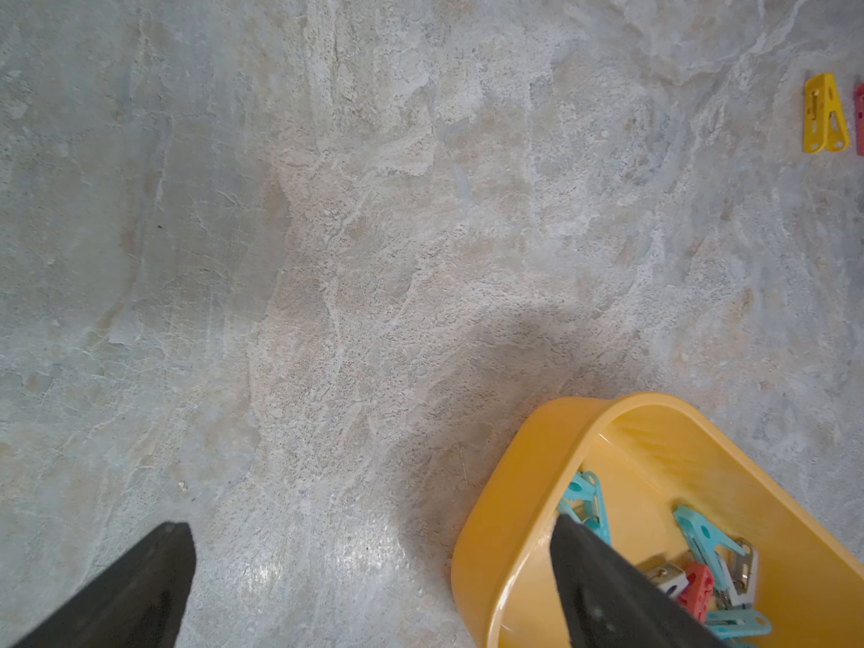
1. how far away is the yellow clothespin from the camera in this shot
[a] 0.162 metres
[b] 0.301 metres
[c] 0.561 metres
[b]
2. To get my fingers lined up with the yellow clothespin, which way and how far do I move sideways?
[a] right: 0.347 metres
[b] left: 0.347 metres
[a]
